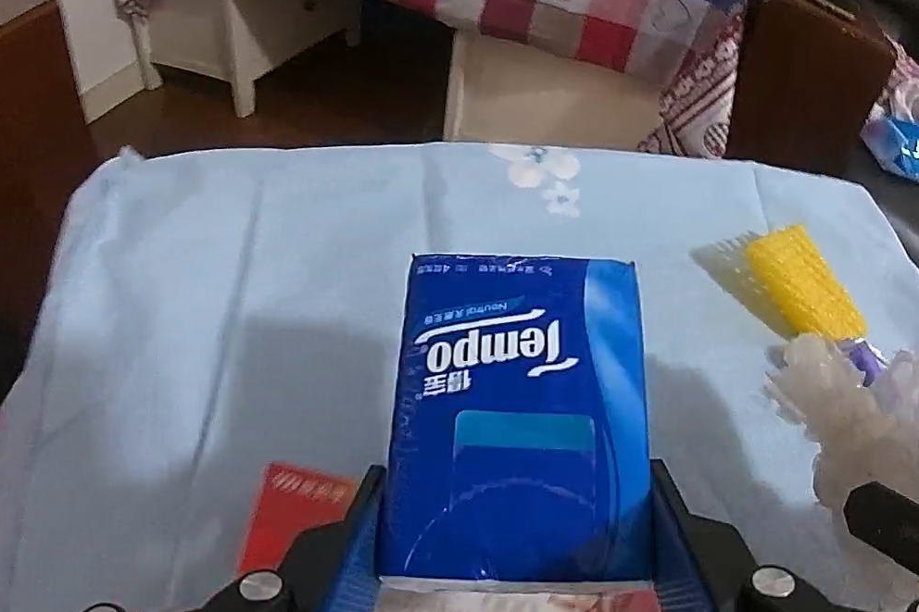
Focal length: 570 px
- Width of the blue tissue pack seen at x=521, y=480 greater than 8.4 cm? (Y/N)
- N
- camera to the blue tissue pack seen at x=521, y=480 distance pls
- It's about 0.105 m away.
